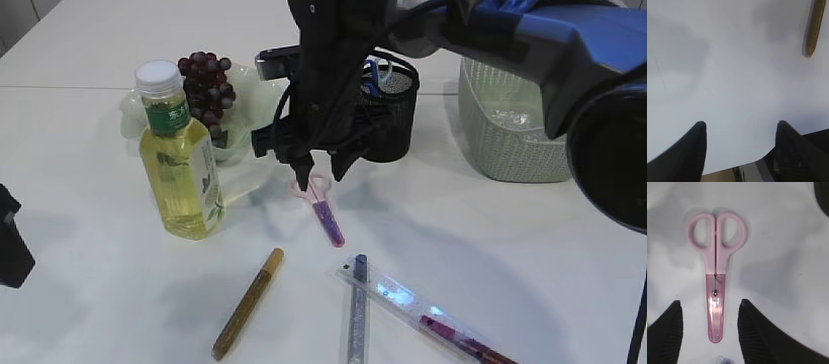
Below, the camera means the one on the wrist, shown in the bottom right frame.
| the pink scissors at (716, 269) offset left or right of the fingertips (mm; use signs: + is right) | +7 |
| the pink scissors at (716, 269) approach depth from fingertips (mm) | 56 |
